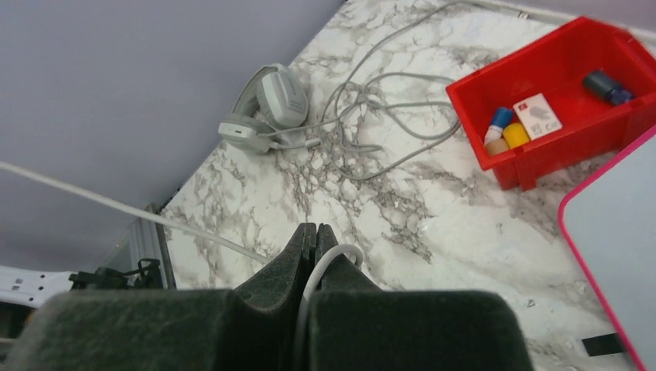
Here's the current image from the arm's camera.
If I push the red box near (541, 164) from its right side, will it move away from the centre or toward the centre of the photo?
toward the centre
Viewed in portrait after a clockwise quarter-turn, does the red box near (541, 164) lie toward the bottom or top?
bottom
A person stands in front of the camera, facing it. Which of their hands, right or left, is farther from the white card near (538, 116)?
right
